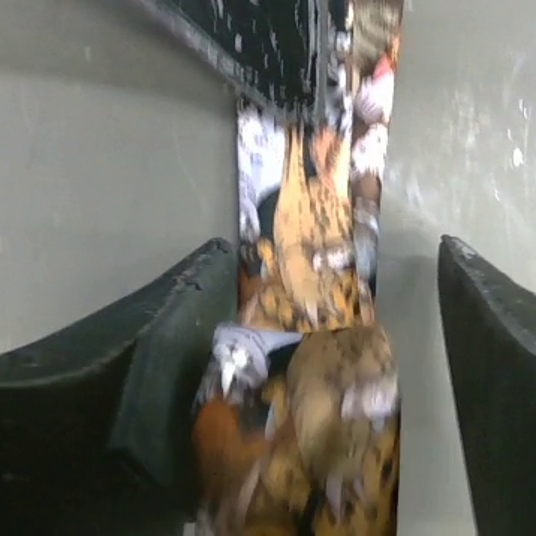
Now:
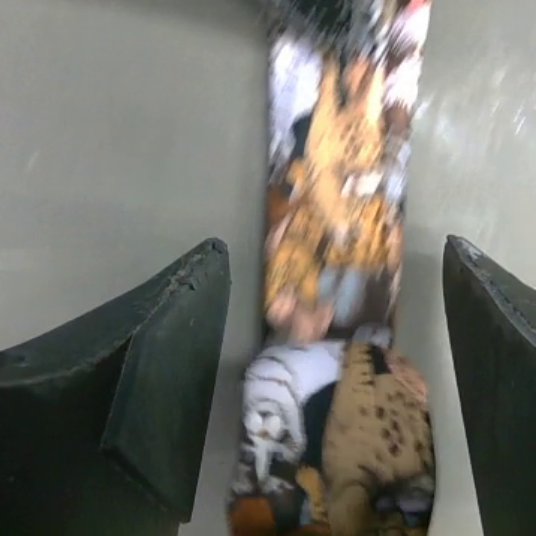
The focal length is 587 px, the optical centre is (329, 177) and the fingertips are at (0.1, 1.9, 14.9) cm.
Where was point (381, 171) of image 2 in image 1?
[351, 246]
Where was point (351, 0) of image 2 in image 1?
[312, 74]
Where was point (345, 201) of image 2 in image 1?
[316, 273]
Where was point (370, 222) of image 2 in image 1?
[342, 296]
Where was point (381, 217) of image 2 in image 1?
[352, 293]
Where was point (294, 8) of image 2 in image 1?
[253, 86]
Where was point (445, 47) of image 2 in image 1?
[413, 112]
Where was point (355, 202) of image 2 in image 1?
[326, 276]
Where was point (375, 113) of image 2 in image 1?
[343, 184]
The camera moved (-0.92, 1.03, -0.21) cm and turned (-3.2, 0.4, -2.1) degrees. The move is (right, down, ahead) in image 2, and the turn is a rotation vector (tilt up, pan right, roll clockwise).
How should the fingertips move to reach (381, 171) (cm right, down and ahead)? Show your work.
Same point in image 1: (351, 246)
Lens distortion: small
Corrected for the turn = (351, 246) rotated by (3.2, -0.4, 2.1) degrees = (345, 214)
Parallax in y = 214 − 171 = 43 px
Pixels from centre = 214 − 177 = 37 px
Depth = (focal length × move down − pixels from centre × move ahead) / parallax = (587 × 1.03 − 37 × (-0.21)) / 43 = (604.61 − (-7.77)) / 43 = 612.38 / 43 = 14.2 cm
Right of the camera = (x − centre x) × depth / focal length = (381 − 329) × 14.2 / 587 = 1.3 cm
Down from the camera = (y − centre y) × depth / focal length = (171 − 177) × 14.2 / 587 = -0.1 cm
From the fingertips = (right, down, depth) − fingertips = (1.3, -0.1, 14.2) − (0.1, 1.9, 14.9) = (1.2, -2.0, -0.7) cm
Would the fingertips close on that exact spot? maybe
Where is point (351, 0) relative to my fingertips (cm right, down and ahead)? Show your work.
Same point in image 1: (312, 74)
Lens distortion: small
Corrected for the turn = (312, 74) rotated by (3.2, -0.4, 2.1) degrees = (312, 39)
Parallax in x = 312 − 351 = -39 px
Pixels from centre = 312 − 329 = -17 px
Depth = (focal length × move right − pixels from centre × move ahead) / parallax = (587 × (-0.92) − (-17) × (-0.21)) / (-39) = (-540.04 − 3.57) / (-39) = -543.61 / (-39) = 13.9 cm
Right of the camera = (x − centre x) × depth / focal length = (351 − 329) × 13.9 / 587 = 0.5 cm
Down from the camera = (y − centre y) × depth / focal length = (0 − 177) × 13.9 / 587 = -4.2 cm
From the fingertips = (right, down, depth) − fingertips = (0.5, -4.2, 13.9) − (0.1, 1.9, 14.9) = (0.4, -6.1, -1.0) cm
Would the fingertips close on that exact spot? no
